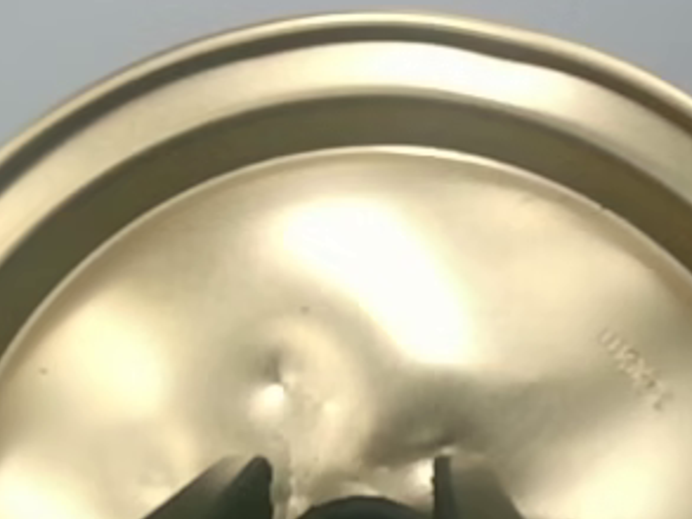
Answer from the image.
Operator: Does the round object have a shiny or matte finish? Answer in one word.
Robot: Shiny
Operator: If I'm looking through this camera, how far away is the spot at (690,416) (cm)? Just the number.
Robot: 13.2
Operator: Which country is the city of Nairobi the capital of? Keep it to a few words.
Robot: Kenya
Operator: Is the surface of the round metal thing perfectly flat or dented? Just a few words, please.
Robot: Dented and uneven
Operator: is the camera less than 30 cm away from the lid @ (390,343)
Robot: Yes.
Operator: what is distance of the spot at (329,451) to the camera
[cm] Just the number.
Robot: 13.8
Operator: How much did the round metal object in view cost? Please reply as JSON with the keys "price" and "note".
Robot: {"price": null, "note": "The photo doesn't show what it cost, so I can't tell."}
